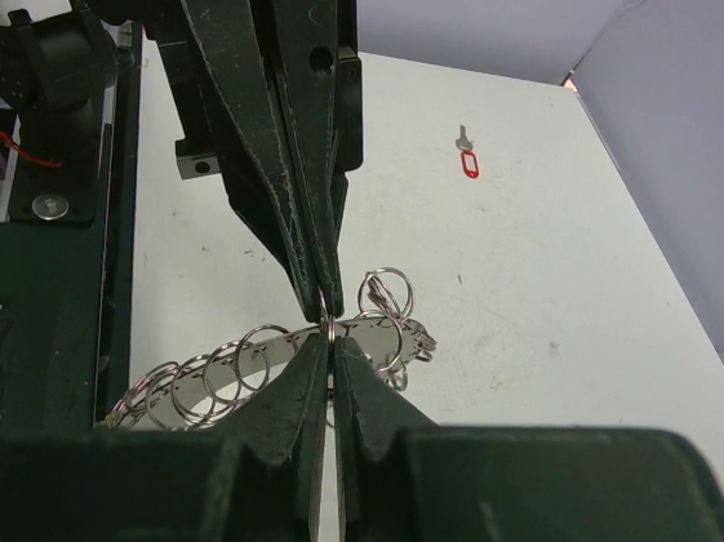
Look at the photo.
<question>camera distance: point (534, 16) less than point (0, 334)?
[A] Yes [B] No</question>
<answer>[B] No</answer>
<question>What's the depth to point (543, 84)?
[A] 879 mm [B] 405 mm</question>
<answer>[A] 879 mm</answer>
<question>Camera-wise, point (106, 385) or point (542, 412), which is closer?
[A] point (542, 412) [B] point (106, 385)</question>
<answer>[B] point (106, 385)</answer>
<question>Say the depth of point (496, 416).
[A] 359 mm [B] 503 mm</question>
<answer>[B] 503 mm</answer>
<question>If I drew a straight line from point (496, 416) to point (542, 412), how long would it be?
[A] 57 mm [B] 88 mm</question>
<answer>[A] 57 mm</answer>
<question>How far from the camera would you say point (696, 85) is?
[A] 1499 mm [B] 715 mm</question>
<answer>[B] 715 mm</answer>
<question>how far point (696, 85) from point (534, 16)
[A] 257 mm [B] 176 mm</question>
<answer>[A] 257 mm</answer>
